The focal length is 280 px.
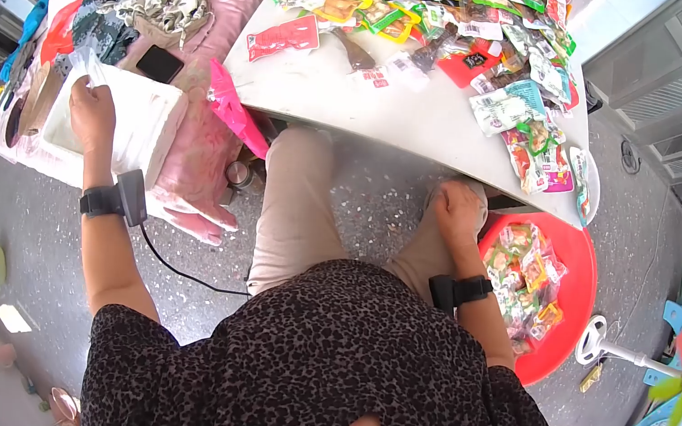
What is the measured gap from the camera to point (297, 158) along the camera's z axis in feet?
1.43

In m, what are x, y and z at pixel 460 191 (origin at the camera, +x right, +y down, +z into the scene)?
(0.188, -0.034, 0.409)

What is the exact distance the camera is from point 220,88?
1.430 feet

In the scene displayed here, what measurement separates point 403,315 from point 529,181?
357mm

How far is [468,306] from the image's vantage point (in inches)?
14.71

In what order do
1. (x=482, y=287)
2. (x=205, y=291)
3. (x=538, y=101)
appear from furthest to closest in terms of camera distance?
(x=205, y=291), (x=538, y=101), (x=482, y=287)

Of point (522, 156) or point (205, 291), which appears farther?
point (205, 291)

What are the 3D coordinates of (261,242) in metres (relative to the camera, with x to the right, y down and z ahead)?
(-0.139, 0.052, 0.469)

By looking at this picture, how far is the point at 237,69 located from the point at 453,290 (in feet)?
1.75

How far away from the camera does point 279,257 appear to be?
44.6 cm

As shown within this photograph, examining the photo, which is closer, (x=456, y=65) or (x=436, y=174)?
(x=456, y=65)

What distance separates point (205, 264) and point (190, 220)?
32.9cm

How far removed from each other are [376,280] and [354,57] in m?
0.36

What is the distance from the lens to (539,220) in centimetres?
90.9

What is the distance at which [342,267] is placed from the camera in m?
0.43

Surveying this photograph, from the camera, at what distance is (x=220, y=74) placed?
437 millimetres

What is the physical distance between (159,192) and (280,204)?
10.54 inches

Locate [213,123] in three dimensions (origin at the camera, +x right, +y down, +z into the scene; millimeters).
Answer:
(-286, -205, 559)

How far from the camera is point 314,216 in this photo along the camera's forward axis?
466mm

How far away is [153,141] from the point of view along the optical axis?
0.42 metres

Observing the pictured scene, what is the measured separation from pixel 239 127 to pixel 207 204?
0.24 meters

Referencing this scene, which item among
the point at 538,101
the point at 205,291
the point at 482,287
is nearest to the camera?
the point at 482,287
